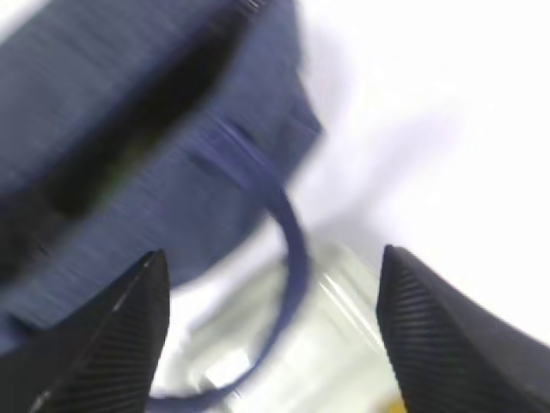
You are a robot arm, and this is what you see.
Guess how far the point at (215, 346) is from the lens. Give it in m. Maybe 0.311 metres.
Report the point-to-point distance between the point at (486, 51) and the point at (351, 165). Give it in m. My estimate is 0.138 metres.
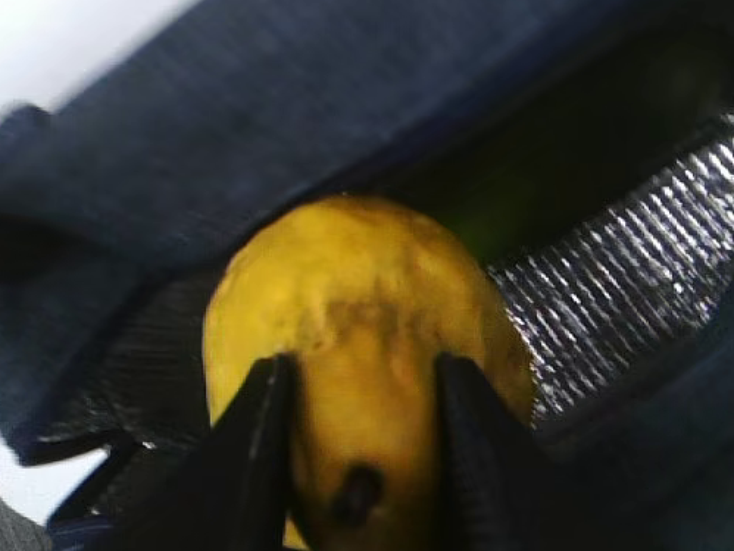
Guess how far the point at (93, 59) is from the lens. Give it in m. Maybe 0.444 metres.
Report the point-to-point distance between the point at (368, 488) and the point at (430, 500). Give it in m. My estimate is 0.010 metres.
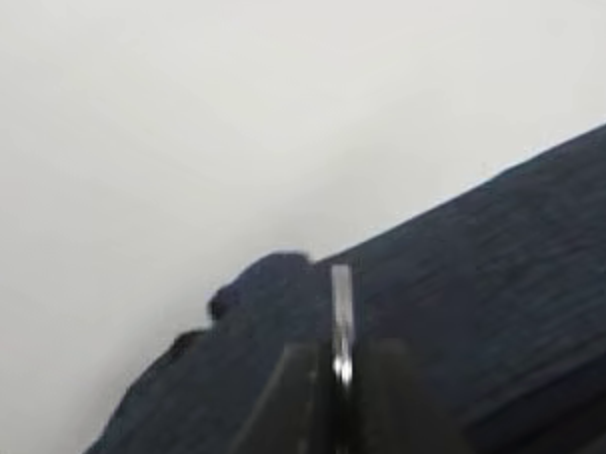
Guess how far the point at (585, 123) is from the lens. Give it in m. Maybe 0.539 metres.
Report the point-to-point distance between the point at (585, 123) and the point at (15, 39). Give it in m. My estimate is 0.357 metres.
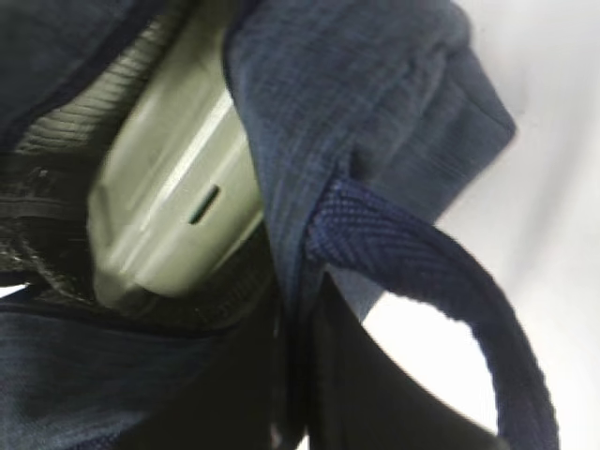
Guess how far the point at (443, 392) is from the lens. Give it in m. Maybe 0.271 metres.
Report the point-to-point distance between the point at (552, 299) and the point at (472, 364). Give it in m. My estimate is 0.058 metres.
